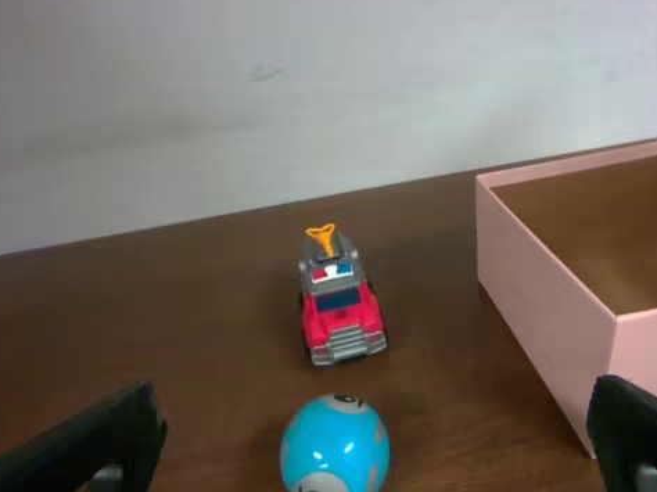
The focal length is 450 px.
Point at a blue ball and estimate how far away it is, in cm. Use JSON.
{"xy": [334, 444], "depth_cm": 22.6}
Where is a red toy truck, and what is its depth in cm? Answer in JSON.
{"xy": [340, 311], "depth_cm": 33.5}
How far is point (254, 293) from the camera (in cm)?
45.0
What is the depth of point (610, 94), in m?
0.619
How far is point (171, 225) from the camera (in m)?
0.619
